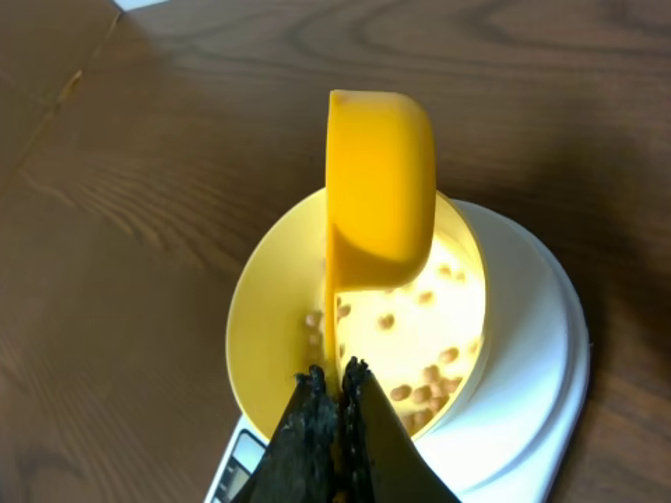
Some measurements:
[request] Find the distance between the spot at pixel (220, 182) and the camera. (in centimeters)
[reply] 40.8 cm
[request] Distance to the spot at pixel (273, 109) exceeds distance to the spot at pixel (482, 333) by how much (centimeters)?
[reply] 26.8 cm
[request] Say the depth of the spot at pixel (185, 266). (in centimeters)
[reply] 38.2 cm
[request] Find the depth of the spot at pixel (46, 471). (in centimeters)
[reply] 36.5 cm
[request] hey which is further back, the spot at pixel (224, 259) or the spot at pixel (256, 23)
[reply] The spot at pixel (256, 23)
